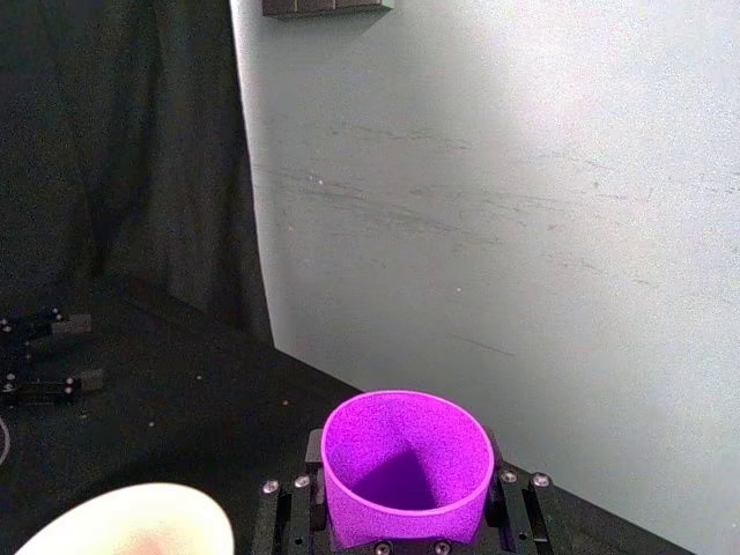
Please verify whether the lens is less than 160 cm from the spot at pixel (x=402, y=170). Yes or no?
Yes
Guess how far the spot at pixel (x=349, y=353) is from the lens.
Maybe 100.9 cm.
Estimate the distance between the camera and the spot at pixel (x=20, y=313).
Somewhere near 72.1 cm.
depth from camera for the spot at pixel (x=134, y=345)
It's 64.6 cm away.
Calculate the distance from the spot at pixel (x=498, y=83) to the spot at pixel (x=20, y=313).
82.2 cm
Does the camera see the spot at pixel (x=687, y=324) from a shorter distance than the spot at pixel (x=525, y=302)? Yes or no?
Yes
